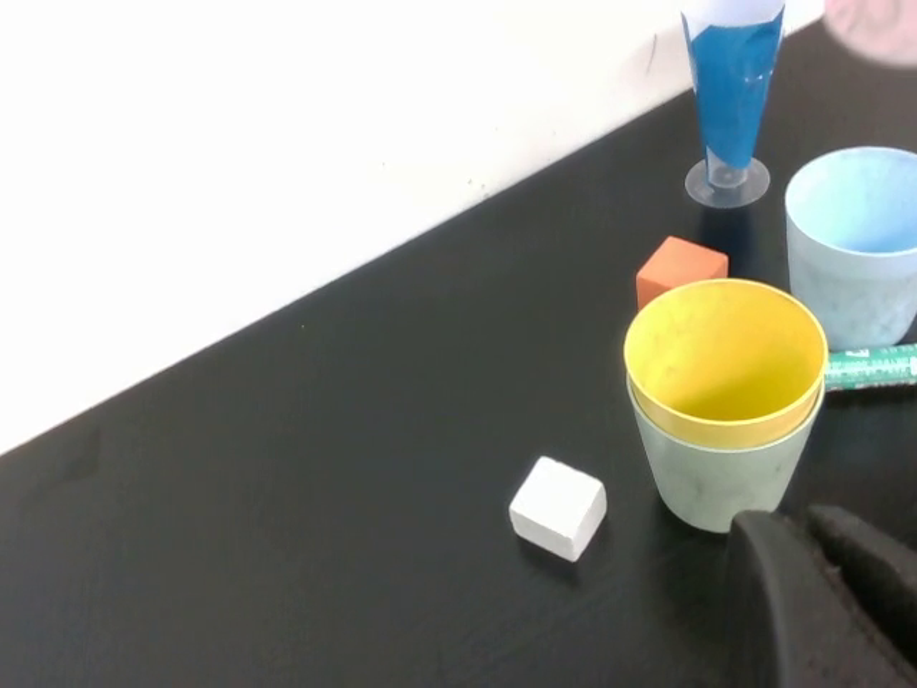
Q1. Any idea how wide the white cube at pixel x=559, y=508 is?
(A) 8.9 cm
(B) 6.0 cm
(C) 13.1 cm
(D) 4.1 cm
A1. (D) 4.1 cm

